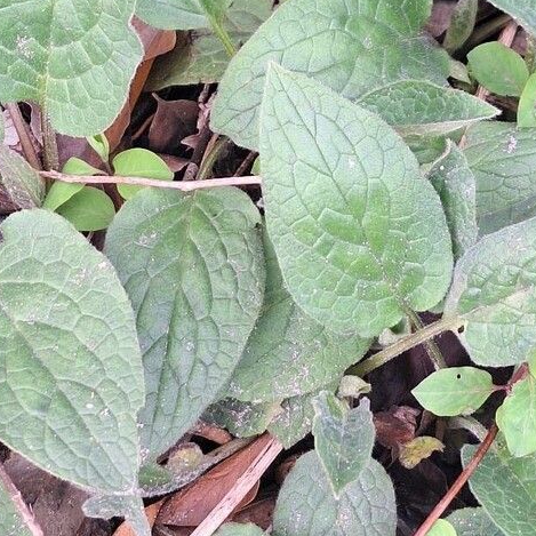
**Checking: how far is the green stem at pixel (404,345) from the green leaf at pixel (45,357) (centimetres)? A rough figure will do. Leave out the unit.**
12

